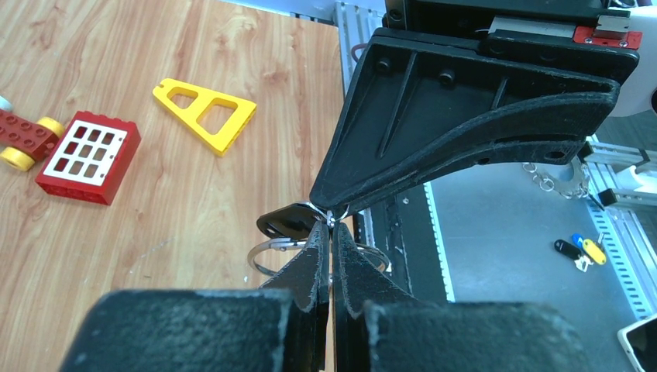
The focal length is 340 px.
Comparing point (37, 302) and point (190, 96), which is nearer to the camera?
point (37, 302)

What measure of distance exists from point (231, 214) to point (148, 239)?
0.094 m

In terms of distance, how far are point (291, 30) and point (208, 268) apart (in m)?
0.439

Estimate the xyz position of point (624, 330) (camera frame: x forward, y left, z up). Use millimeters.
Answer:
(507, -444, -216)

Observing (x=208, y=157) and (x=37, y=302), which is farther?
(x=208, y=157)

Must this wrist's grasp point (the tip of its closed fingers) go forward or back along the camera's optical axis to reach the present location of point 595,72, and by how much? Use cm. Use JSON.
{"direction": "back", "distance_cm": 2.9}

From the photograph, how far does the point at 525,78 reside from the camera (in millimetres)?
129

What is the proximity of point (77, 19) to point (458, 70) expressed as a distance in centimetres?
57.1

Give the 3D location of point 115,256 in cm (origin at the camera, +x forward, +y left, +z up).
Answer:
(35.7, 23.5, -7.2)

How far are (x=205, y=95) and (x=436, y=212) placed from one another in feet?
1.231

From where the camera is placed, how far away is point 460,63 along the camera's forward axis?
0.137 meters

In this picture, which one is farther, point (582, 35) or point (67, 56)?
point (67, 56)

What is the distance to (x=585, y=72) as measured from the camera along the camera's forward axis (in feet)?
0.398

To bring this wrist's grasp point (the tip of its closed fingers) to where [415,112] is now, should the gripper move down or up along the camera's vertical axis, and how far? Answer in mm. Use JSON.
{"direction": "up", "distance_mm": 52}

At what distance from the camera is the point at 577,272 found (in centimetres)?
53.9

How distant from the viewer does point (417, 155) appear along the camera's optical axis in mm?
141

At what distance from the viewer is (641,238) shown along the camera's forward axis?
62.6cm

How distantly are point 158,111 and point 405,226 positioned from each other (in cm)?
37.4

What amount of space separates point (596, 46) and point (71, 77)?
0.548 m

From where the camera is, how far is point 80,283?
0.337m

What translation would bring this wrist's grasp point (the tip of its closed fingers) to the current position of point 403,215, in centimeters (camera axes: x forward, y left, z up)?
(33.6, -10.1, -2.1)

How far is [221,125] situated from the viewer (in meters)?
0.465

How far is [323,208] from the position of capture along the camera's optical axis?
0.497ft

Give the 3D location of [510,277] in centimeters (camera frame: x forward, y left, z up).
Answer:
(49.5, -26.1, -13.1)

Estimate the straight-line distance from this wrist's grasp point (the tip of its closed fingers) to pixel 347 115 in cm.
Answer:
5.2

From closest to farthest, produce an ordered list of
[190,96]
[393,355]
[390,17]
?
[393,355]
[390,17]
[190,96]

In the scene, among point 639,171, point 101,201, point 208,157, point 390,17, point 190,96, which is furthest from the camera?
point 639,171
